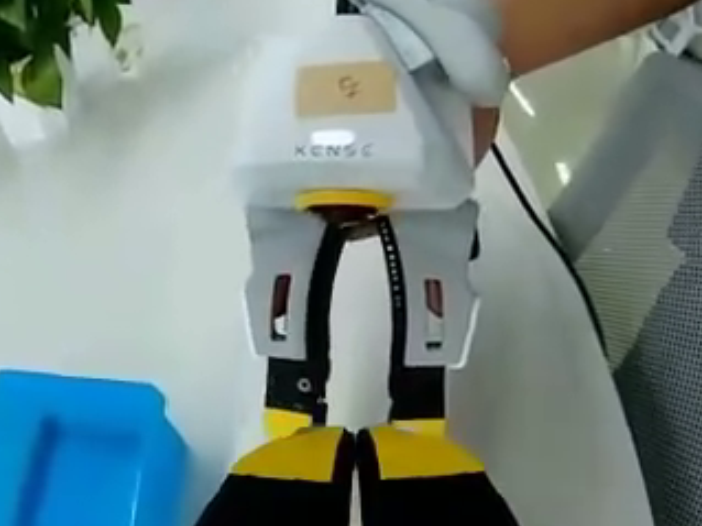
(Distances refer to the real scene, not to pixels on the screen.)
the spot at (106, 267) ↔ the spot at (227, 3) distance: 96cm
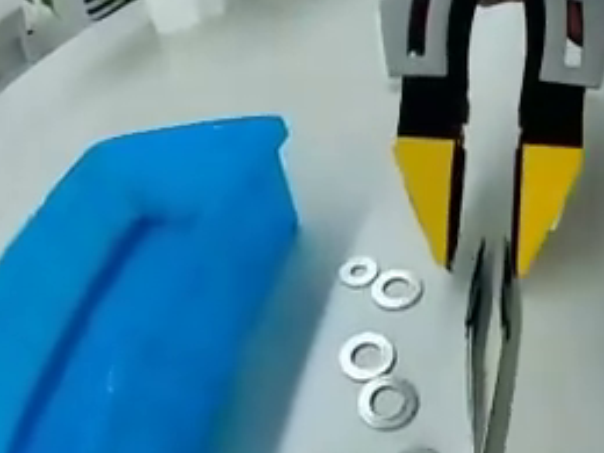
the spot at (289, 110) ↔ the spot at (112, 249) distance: 15cm
